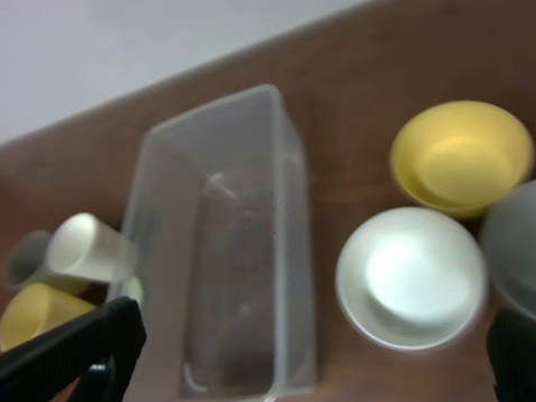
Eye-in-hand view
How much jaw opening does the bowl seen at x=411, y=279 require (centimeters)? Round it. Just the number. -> 12
